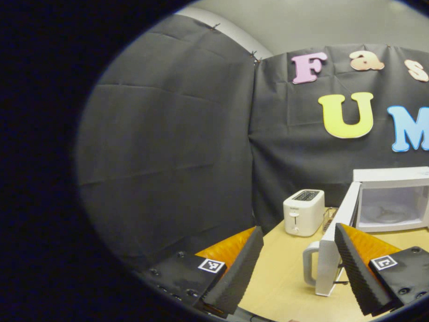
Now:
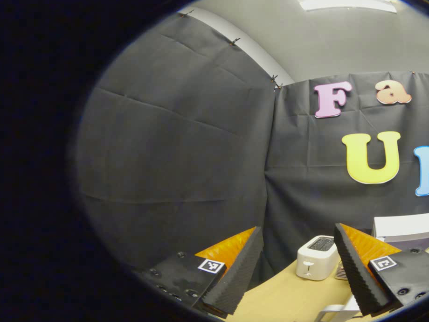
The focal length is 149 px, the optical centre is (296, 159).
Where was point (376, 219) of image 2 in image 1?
[355, 171]
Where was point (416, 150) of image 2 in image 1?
[389, 109]
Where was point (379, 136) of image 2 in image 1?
[352, 96]
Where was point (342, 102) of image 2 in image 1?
[317, 69]
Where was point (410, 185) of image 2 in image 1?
[386, 140]
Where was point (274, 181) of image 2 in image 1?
[257, 143]
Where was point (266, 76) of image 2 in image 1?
[246, 52]
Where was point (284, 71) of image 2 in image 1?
[263, 47]
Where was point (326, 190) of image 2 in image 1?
[306, 147]
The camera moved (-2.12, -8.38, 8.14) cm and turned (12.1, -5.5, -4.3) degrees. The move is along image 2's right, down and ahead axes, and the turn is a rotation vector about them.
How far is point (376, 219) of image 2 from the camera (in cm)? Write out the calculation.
In image 1: (355, 171)
Lens distortion: too large to triangulate
Estimated depth ~ 57.1 cm
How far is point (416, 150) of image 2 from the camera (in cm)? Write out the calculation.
In image 1: (389, 109)
Lens distortion: too large to triangulate
Estimated depth ~ 64.4 cm
